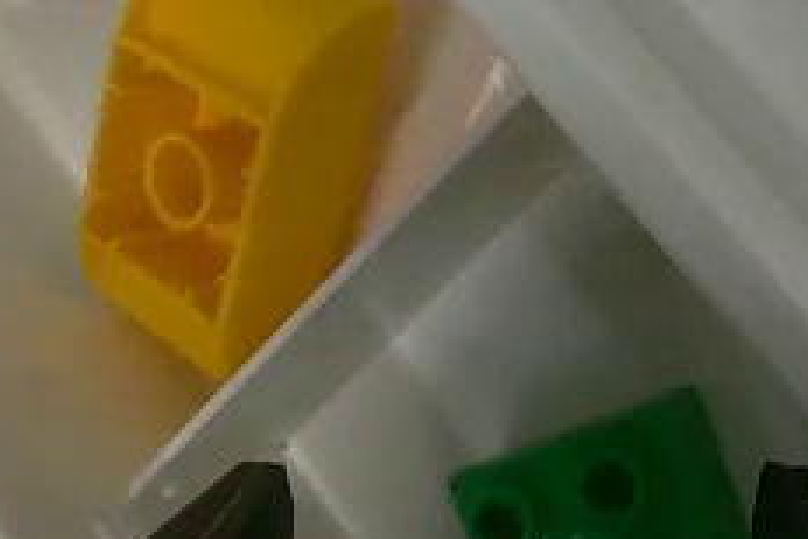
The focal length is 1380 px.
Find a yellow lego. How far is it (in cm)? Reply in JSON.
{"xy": [229, 166], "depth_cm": 19.5}
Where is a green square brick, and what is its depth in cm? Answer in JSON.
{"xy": [603, 526], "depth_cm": 17.7}
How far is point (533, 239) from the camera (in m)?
0.200
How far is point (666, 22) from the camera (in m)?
0.194
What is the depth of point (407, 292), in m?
0.197
